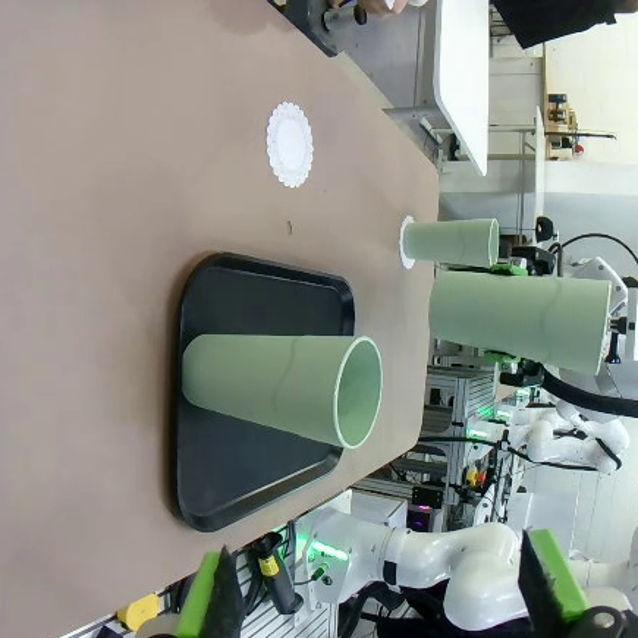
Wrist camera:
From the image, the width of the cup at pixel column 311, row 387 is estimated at 7 cm.
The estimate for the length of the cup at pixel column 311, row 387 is 17 cm.
